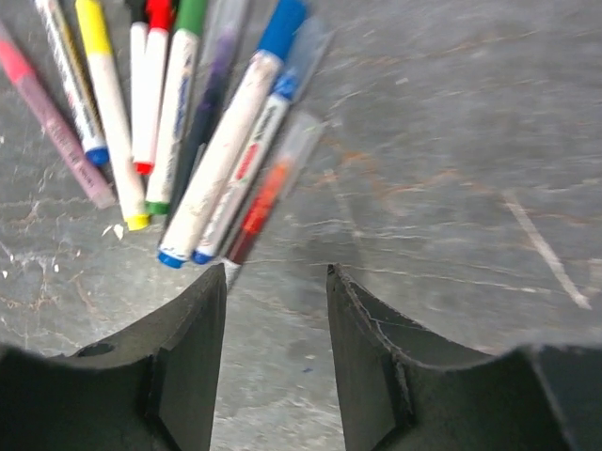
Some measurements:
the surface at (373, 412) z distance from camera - 6.9 centimeters.
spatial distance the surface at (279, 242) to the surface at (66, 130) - 12.7 centimeters.
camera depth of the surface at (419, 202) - 20.7 centimeters.
